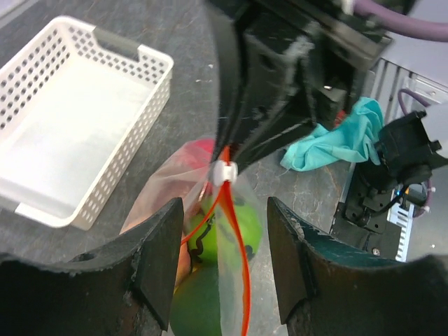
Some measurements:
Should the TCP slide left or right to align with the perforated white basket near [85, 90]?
left
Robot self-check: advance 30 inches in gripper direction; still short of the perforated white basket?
no
